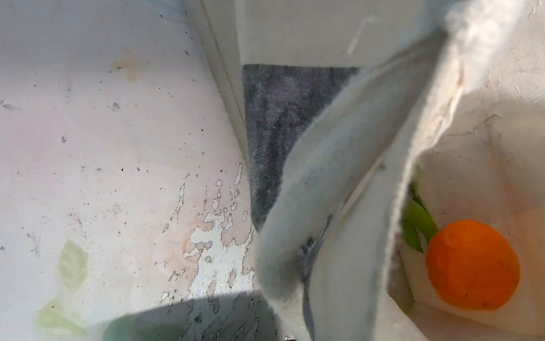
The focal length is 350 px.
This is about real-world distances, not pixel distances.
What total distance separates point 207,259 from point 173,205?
0.05 m

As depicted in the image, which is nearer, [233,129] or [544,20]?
[544,20]

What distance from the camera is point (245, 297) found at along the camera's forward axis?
30.2 centimetres

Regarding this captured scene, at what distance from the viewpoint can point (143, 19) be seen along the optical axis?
0.28 meters

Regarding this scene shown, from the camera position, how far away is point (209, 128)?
29.6cm

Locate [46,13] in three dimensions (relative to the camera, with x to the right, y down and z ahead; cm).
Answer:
(-14.7, -10.0, 27.4)

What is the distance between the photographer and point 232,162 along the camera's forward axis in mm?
300

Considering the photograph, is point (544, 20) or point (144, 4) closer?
point (544, 20)

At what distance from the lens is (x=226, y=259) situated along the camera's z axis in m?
0.30

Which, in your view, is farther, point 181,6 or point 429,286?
point 181,6

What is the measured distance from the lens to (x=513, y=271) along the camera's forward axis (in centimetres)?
23.1

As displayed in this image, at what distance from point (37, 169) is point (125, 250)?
0.07 m

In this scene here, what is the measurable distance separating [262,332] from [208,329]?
4.2cm

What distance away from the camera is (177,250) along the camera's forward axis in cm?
29.2

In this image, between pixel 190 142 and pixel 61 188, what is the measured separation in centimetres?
8.5

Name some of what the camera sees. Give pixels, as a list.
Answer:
- orange [472,264]

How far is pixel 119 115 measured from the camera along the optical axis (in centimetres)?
28.3

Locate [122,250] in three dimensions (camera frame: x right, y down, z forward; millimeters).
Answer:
(-102, 52, 285)
